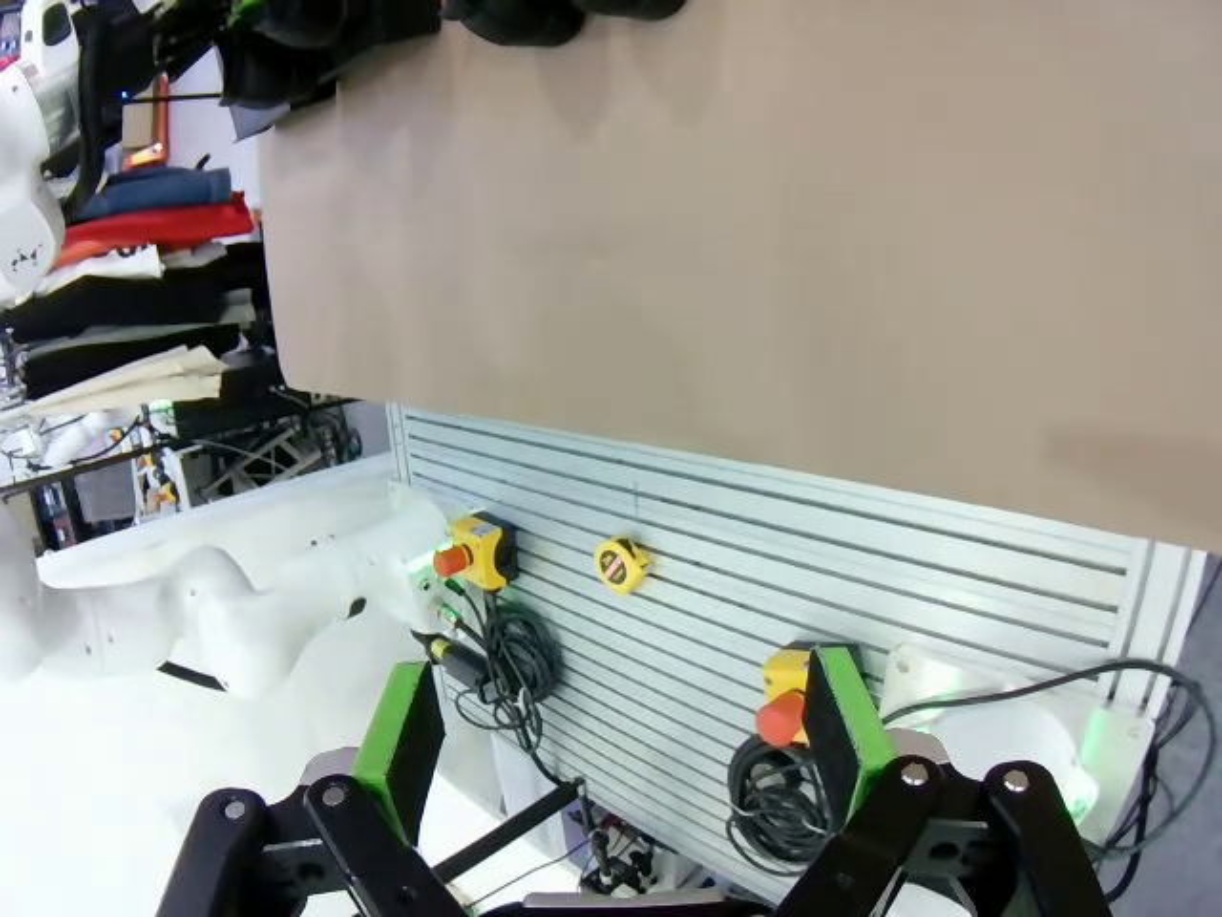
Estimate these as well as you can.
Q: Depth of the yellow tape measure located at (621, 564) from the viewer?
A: approximately 738mm
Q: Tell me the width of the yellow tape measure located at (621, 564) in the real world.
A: approximately 61mm
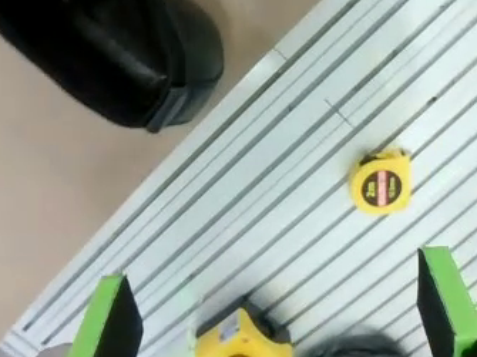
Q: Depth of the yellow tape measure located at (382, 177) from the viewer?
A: approximately 477mm
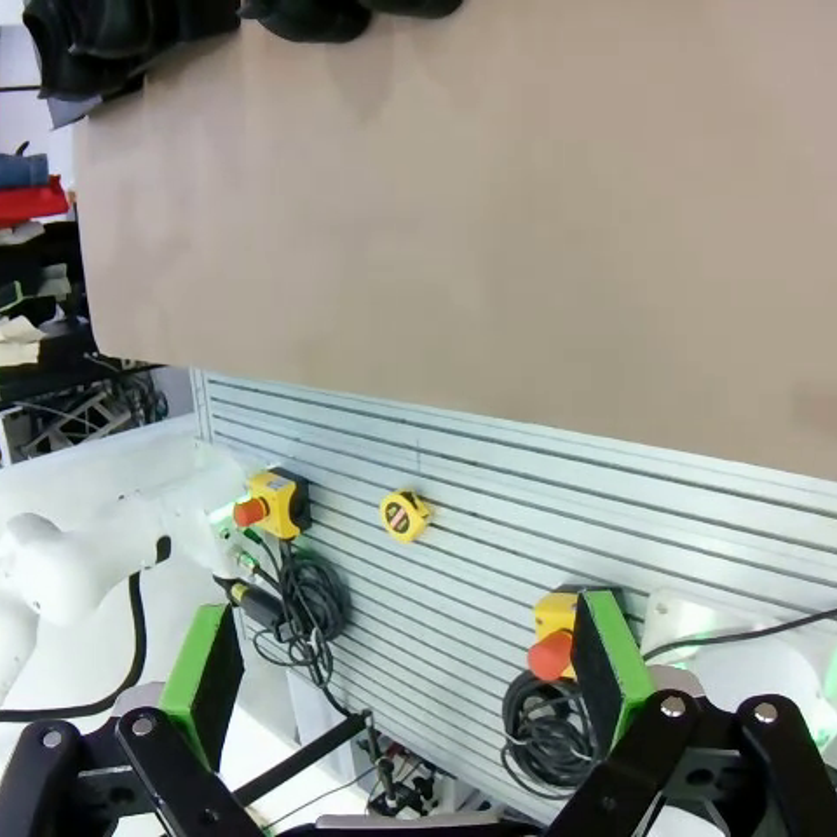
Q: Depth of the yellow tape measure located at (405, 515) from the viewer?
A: approximately 738mm
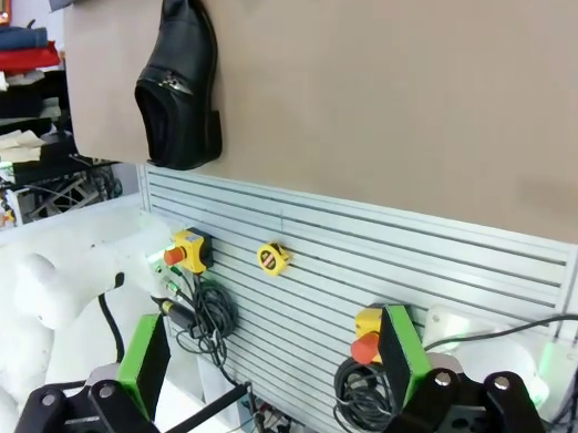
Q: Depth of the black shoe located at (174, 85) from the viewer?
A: approximately 497mm
